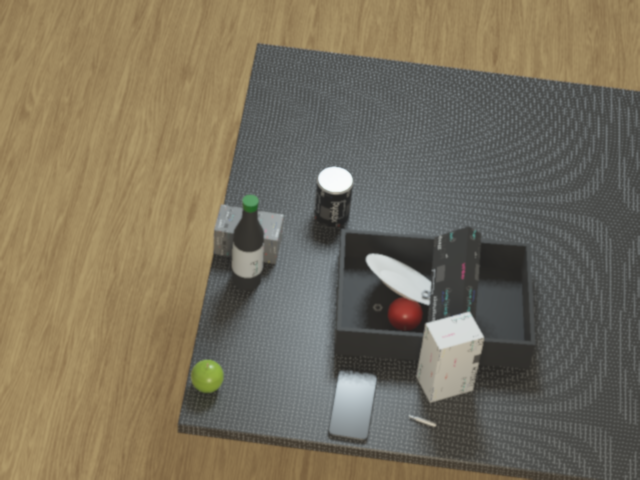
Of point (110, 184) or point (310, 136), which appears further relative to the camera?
point (110, 184)

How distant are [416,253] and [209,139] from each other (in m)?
1.60

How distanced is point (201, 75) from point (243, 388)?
6.685ft

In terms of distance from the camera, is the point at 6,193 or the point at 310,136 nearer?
the point at 310,136

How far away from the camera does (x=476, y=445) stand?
10.613 ft

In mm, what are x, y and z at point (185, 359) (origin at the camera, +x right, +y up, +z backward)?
(-345, -307, -4453)

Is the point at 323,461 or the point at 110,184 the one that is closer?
the point at 323,461

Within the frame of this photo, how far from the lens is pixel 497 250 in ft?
11.45

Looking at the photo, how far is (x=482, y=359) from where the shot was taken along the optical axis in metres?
3.35

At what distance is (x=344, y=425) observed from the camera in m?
3.24

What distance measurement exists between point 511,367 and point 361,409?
12.52 inches

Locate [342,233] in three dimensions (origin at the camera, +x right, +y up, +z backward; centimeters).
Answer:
(4.5, 1.3, -346.6)

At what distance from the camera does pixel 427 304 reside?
3451 mm

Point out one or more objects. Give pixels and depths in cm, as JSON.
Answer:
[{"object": "box", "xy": [455, 274], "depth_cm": 332.5}, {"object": "phone", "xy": [352, 405], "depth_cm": 326.8}]

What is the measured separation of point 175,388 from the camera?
438.9 cm

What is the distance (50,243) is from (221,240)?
52.07 inches

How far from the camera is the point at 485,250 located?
3.49 metres

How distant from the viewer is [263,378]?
330.7 centimetres
